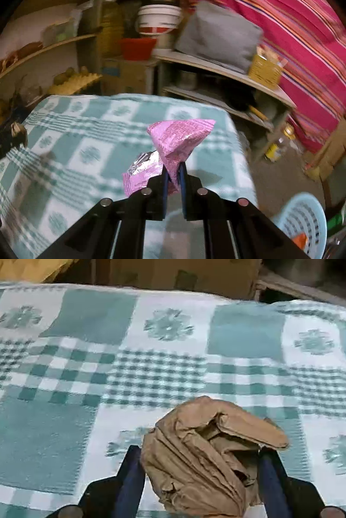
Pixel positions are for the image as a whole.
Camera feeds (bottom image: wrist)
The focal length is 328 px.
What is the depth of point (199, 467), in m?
0.105
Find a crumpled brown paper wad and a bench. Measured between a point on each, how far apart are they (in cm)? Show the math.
Crumpled brown paper wad: pixel (208, 460), depth ≈ 10.5 cm
Bench: pixel (31, 428), depth ≈ 20.9 cm
Offset in the image plane ≈ 12.3 cm
Depth offset = 20.9 - 10.5 = 10.4 cm
Total distance = √(offset in the image plane² + depth offset²) = √(12.3² + 10.4²) = 16.1 cm
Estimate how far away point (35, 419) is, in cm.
21.5
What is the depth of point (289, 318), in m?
0.358
